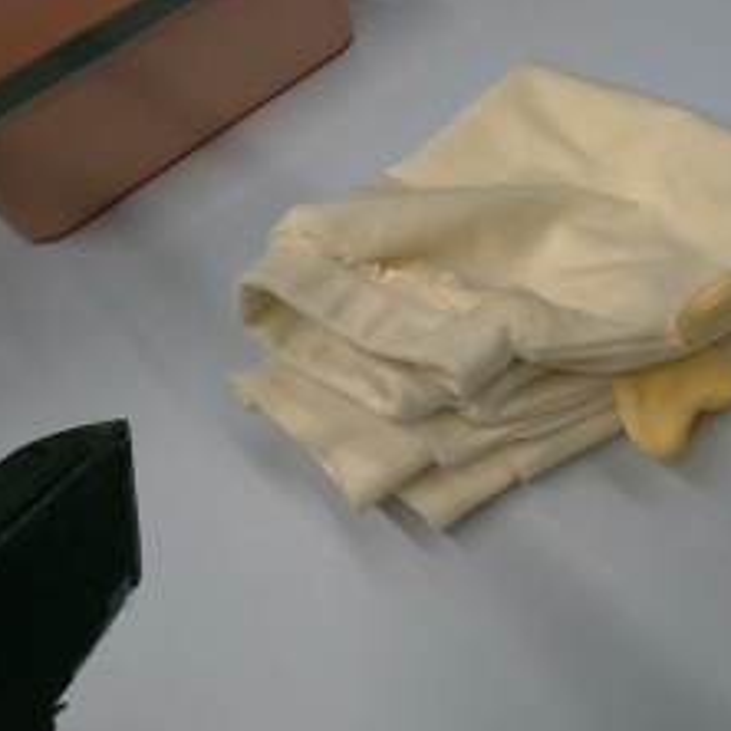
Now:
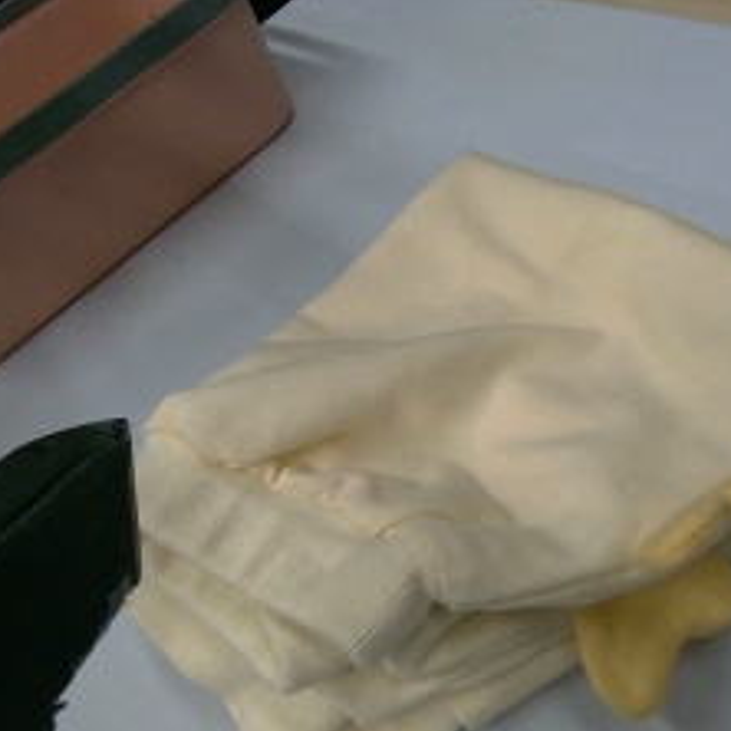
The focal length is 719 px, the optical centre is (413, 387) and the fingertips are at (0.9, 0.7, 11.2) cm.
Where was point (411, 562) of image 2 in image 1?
[502, 318]
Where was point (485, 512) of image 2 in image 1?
[551, 302]
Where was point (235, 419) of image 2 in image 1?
[353, 225]
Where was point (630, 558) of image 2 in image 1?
[666, 330]
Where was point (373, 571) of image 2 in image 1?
[471, 325]
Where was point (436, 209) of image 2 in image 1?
[502, 100]
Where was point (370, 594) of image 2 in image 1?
[470, 337]
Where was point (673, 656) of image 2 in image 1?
[689, 417]
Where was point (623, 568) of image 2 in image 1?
[661, 337]
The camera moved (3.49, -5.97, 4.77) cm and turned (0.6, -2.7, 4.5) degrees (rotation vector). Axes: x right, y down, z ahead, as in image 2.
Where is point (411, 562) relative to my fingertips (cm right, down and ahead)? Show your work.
In image 1: (502, 318)
Lens distortion: small
Corrected for the turn = (502, 318) rotated by (-0.6, 2.7, -4.5) degrees = (531, 317)
Shift in y = 317 - 562 = -245 px
Pixels from centre = 317 - 387 = -70 px
Depth = (focal length * move down - pixels from centre * move ahead) / shift = (719 * (-5.97) - (-70) * 4.77) / (-245) = (-4292.43 - (-333.9)) / (-245) = -3958.53 / (-245) = 16.2 cm
Right of the camera = (x - centre x) * depth / focal length = (411 - 413) * 16.2 / 719 = 0.0 cm
Down from the camera = (y - centre y) * depth / focal length = (562 - 387) * 16.2 / 719 = 3.9 cm
Offset = (right, down, depth) - fingertips = (0.0, 3.9, 16.2) - (0.9, 0.7, 11.2) = (-0.9, 3.2, 5.0) cm
Between the fingers? no
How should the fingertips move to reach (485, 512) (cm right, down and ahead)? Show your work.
In image 1: (551, 302)
Lens distortion: small
Corrected for the turn = (551, 302) rotated by (-0.6, 2.7, -4.5) degrees = (579, 297)
Shift in y = 297 - 512 = -215 px
Pixels from centre = 297 - 387 = -90 px
Depth = (focal length * move down - pixels from centre * move ahead) / shift = (719 * (-5.97) - (-90) * 4.77) / (-215) = (-4292.43 - (-429.3)) / (-215) = -3863.13 / (-215) = 18.0 cm
Right of the camera = (x - centre x) * depth / focal length = (485 - 413) * 18.0 / 719 = 1.8 cm
Down from the camera = (y - centre y) * depth / focal length = (512 - 387) * 18.0 / 719 = 3.1 cm
Offset = (right, down, depth) - fingertips = (1.8, 3.1, 18.0) - (0.9, 0.7, 11.2) = (0.9, 2.4, 6.8) cm
Between the fingers? no
